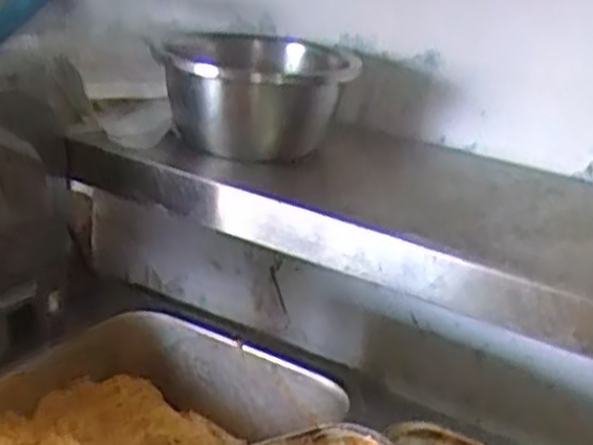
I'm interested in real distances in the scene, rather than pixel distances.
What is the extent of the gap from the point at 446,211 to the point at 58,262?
1.090ft

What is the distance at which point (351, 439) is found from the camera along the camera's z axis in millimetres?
554

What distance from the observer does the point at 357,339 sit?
3.352 ft

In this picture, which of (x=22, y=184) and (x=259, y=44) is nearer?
(x=22, y=184)

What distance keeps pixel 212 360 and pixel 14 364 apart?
179 mm

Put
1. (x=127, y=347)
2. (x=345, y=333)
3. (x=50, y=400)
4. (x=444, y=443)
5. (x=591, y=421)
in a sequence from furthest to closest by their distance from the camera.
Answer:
(x=345, y=333)
(x=591, y=421)
(x=127, y=347)
(x=50, y=400)
(x=444, y=443)

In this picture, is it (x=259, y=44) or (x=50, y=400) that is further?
(x=259, y=44)

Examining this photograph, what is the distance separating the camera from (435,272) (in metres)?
0.602

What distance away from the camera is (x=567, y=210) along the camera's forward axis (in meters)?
0.735

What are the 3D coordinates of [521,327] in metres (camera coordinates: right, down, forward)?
(0.158, 0.074, 0.585)

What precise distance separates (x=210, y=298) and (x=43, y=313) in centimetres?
34.6

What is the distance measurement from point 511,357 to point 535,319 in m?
0.366

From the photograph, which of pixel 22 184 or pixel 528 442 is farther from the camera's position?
pixel 528 442

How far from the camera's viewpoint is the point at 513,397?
945mm

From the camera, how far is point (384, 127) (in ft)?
2.995

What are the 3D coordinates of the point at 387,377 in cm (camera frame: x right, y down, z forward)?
(11.1, 18.9, 101.3)

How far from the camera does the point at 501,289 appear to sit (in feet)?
1.926

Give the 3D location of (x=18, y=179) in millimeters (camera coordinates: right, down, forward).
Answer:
(-253, -39, 742)

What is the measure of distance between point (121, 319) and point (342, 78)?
0.995 ft

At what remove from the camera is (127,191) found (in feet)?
2.349

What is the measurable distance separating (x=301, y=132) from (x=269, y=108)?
0.042 m

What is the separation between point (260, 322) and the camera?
1081mm

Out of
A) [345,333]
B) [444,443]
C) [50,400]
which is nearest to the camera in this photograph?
[444,443]
